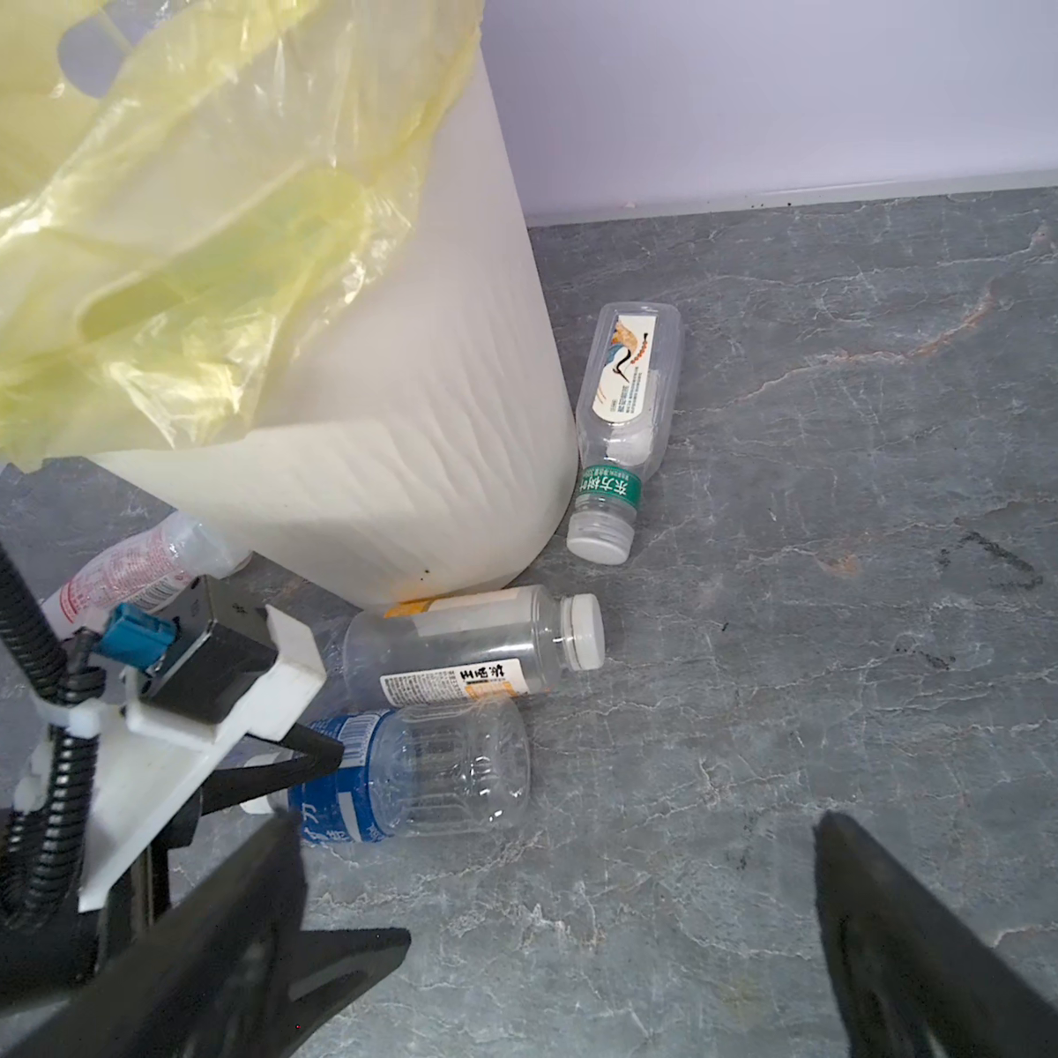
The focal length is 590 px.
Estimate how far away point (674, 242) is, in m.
0.513
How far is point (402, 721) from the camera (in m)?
0.321
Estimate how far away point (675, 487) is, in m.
0.405
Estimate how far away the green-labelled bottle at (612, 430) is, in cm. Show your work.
Actual span ≈ 5.8 cm
Endpoints: (577, 424), (667, 440)
Apparent span = sqrt((667 - 577)^2 + (440 - 424)^2) = 91 px
Distance from the camera = focal length * actual span / apparent span = 590 * 5.8 / 91 = 37.6 cm
